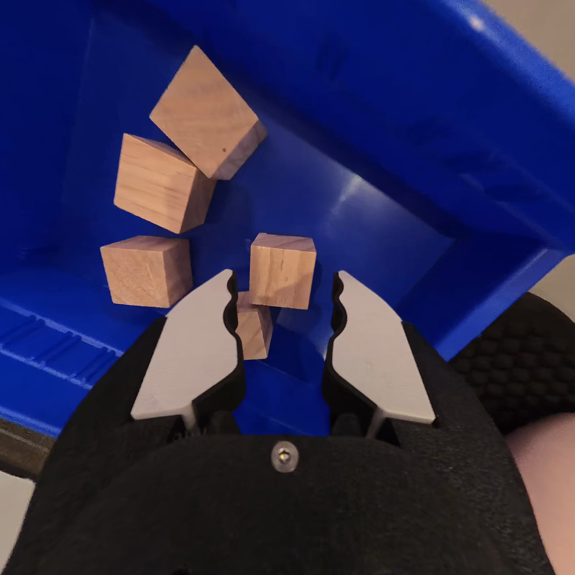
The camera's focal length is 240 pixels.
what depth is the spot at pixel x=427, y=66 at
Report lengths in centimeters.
7.1 cm.
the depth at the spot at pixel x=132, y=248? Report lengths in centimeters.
Approximately 14.7 cm.
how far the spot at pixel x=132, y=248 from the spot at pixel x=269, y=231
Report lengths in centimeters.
About 8.8 cm.
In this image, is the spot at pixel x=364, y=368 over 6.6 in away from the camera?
No.
